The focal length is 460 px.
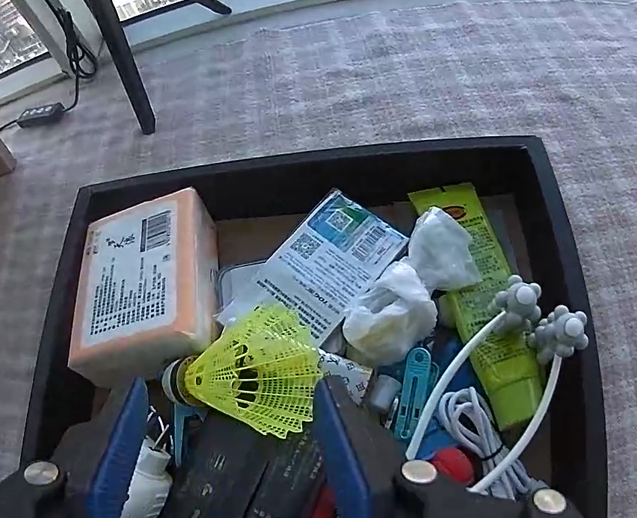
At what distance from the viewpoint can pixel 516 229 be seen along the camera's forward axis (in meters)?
0.286

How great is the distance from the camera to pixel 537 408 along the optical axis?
199 millimetres

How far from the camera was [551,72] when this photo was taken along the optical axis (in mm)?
349

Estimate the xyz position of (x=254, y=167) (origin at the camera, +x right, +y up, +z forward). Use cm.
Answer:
(-3.9, 5.8, 28.3)

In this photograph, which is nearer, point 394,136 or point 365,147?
point 365,147

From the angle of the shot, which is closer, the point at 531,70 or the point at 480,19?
the point at 531,70

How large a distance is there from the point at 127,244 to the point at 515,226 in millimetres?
250

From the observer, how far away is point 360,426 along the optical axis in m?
0.094

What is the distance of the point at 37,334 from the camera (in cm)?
30.5

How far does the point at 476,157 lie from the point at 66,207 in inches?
13.07

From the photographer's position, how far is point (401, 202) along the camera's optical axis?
0.989 feet

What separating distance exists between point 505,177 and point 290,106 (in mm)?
184

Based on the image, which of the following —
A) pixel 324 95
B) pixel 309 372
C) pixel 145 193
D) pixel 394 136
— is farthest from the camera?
pixel 324 95

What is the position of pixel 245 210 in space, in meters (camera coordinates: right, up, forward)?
(-0.050, 0.033, 0.312)

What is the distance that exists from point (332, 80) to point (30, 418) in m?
0.346

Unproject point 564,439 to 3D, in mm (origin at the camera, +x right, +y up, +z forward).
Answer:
(135, -92, 207)

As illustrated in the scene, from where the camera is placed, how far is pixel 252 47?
0.415 meters

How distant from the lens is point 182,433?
22.5 centimetres

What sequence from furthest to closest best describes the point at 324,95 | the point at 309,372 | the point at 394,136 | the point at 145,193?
the point at 324,95
the point at 394,136
the point at 145,193
the point at 309,372

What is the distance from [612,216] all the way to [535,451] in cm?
17.1

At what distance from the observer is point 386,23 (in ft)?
1.320

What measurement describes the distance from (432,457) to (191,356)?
5.17 inches
